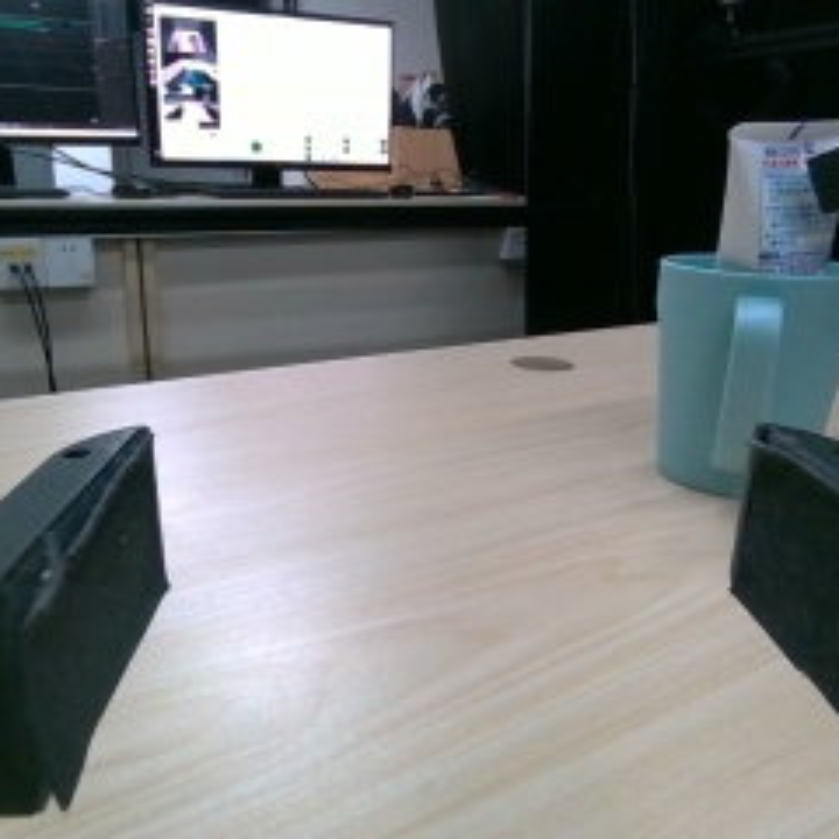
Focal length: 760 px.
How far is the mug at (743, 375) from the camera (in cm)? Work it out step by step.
Actual size ≈ 7.2 cm
Edge pixels: (658, 369), (836, 383)
Apparent size = √((836 − 658)² + (383 − 369)²) = 179 px
Depth = focal length × actual size ÷ apparent size = 760 × 7.2 ÷ 179 = 30.6 cm
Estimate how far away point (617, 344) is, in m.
0.65
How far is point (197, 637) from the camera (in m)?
0.23
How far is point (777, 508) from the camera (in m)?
0.09
